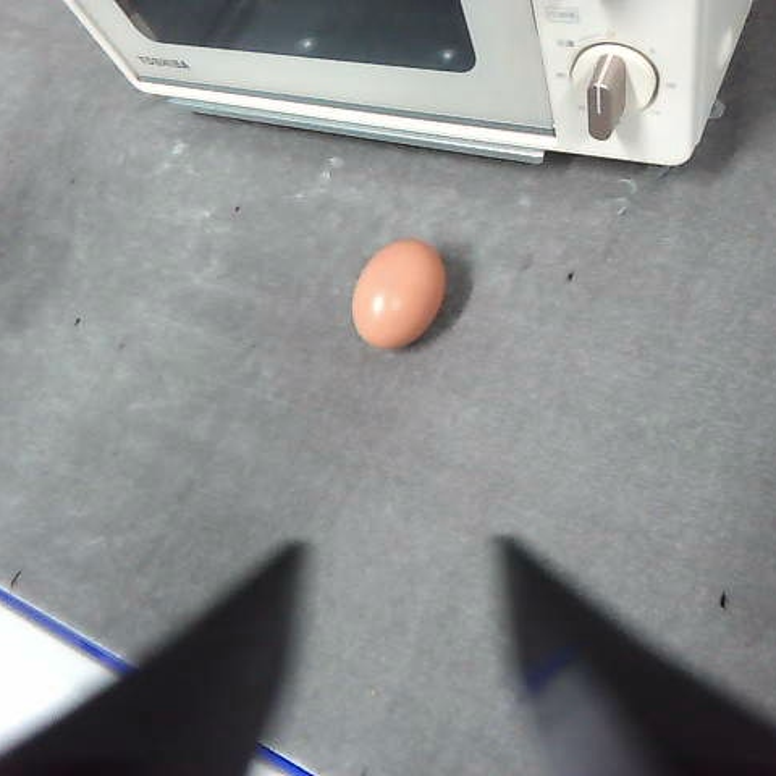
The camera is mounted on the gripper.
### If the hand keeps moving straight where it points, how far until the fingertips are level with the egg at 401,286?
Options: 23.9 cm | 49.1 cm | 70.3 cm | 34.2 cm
23.9 cm

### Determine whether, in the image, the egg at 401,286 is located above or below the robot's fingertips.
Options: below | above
above

